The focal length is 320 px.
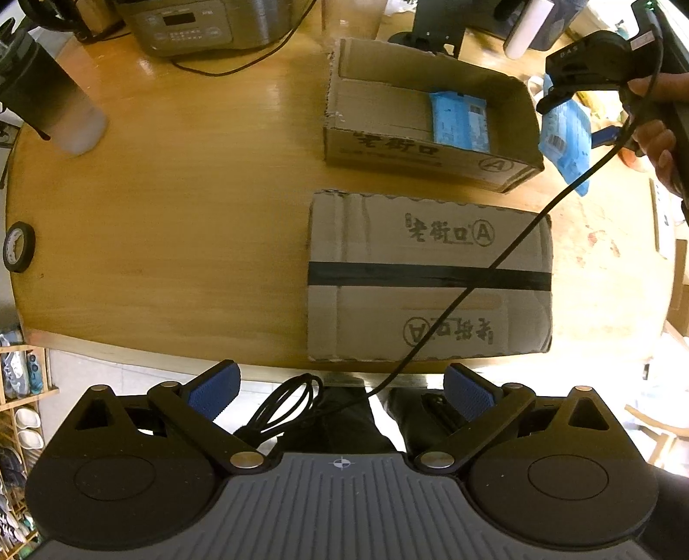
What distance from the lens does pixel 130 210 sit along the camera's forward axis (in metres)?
0.297

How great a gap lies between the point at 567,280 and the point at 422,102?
0.944 ft

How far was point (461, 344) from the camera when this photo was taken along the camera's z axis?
0.236m

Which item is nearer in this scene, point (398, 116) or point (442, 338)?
point (442, 338)

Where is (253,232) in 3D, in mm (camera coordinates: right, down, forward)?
(-90, -47, 309)

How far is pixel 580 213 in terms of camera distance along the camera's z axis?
35.6 cm

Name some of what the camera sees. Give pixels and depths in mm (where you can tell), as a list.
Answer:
- flat taped cardboard box [430,275]: 236 mm
- cooker [192,24]
- cup [62,106]
- black tape roll [18,247]

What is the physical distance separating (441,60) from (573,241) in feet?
0.923

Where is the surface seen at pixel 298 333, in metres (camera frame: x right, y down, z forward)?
(-0.044, 0.051, 0.304)

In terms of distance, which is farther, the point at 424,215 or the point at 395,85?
the point at 395,85

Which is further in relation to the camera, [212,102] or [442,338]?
[212,102]

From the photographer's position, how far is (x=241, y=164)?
31.4 centimetres

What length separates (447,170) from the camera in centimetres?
30.5

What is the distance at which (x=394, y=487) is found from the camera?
51 mm

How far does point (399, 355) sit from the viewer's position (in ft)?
0.751

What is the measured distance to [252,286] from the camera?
11.97 inches

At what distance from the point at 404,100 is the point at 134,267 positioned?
14.09 inches

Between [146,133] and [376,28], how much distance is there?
12.03 inches
